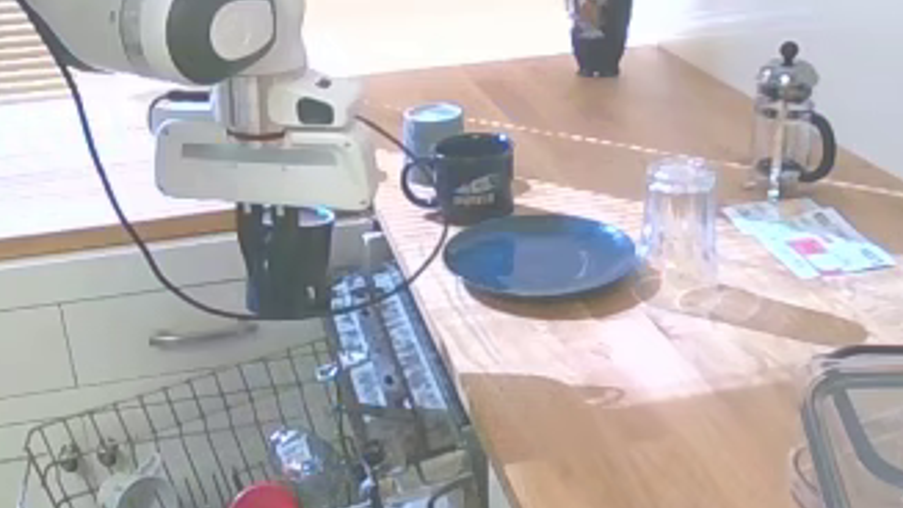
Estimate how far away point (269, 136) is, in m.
0.922
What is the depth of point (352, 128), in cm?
92.3
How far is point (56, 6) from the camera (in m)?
0.834
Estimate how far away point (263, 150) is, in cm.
94.1
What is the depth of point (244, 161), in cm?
94.6
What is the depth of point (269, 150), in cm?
94.0
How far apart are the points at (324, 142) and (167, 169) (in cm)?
15.4
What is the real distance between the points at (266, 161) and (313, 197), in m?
0.051
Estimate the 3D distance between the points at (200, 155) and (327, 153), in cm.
11.6
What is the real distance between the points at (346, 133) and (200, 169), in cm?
14.3
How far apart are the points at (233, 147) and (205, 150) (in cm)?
2.6
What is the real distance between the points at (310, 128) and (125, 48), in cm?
16.6
